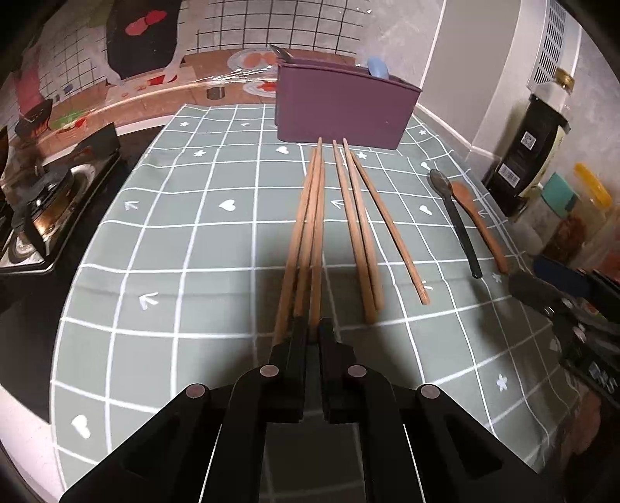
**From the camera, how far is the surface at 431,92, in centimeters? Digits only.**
33.0

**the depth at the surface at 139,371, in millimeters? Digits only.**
105

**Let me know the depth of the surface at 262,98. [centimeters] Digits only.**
34.7

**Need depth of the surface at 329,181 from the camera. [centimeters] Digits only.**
23.3

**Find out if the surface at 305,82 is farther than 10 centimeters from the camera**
yes

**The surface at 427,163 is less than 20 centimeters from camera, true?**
no

